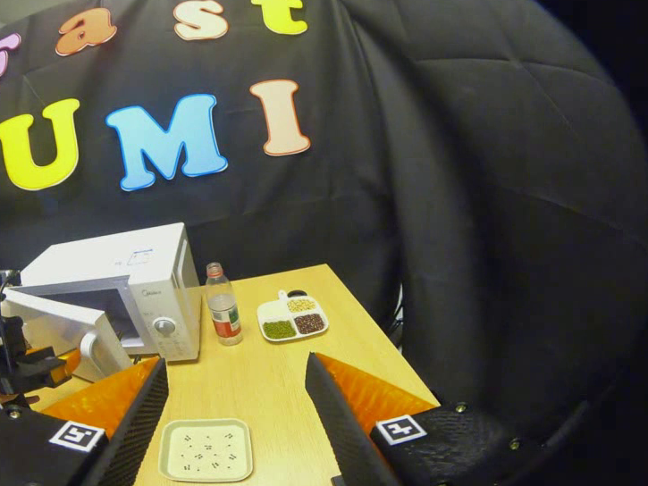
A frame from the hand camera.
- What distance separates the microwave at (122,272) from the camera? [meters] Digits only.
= 0.411
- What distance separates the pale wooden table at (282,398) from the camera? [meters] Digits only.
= 0.443
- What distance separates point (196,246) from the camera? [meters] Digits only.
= 0.807
